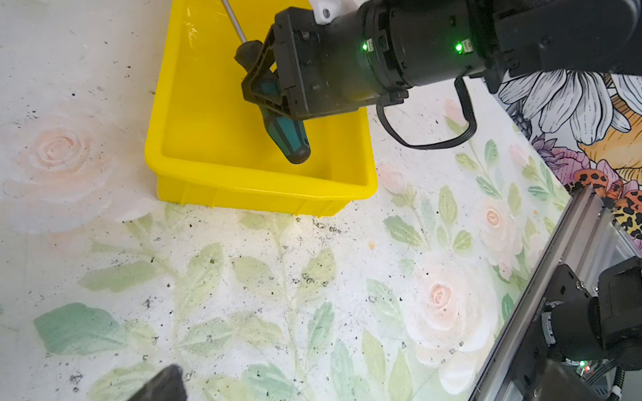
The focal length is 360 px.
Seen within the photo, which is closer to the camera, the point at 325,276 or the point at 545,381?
the point at 545,381

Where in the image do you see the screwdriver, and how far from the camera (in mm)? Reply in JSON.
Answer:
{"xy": [287, 139], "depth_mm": 309}

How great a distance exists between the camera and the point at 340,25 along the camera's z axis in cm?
23.7

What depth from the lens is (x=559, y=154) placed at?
1.970ft

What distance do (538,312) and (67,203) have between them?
50.1 cm

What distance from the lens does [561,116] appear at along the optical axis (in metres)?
0.57

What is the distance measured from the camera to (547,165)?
2.069 feet

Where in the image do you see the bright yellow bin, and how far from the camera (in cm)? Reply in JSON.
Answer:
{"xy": [207, 122], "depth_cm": 36.6}

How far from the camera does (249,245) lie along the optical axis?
34.0 centimetres

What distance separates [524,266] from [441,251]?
143 mm

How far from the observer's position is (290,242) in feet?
1.17

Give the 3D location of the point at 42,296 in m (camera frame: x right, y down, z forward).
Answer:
(-0.185, 0.060, 0.276)

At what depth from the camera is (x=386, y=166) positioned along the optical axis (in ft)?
1.44

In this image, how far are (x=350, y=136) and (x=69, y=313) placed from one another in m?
0.26

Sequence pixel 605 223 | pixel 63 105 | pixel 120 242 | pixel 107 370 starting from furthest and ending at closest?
pixel 605 223
pixel 63 105
pixel 120 242
pixel 107 370

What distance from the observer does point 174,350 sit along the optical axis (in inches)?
11.41

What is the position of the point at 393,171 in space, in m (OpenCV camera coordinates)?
(0.091, -0.034, 0.440)

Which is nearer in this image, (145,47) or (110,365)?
(110,365)

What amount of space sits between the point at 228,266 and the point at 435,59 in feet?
0.75

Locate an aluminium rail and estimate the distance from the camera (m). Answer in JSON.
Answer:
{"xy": [483, 400], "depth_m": 0.365}
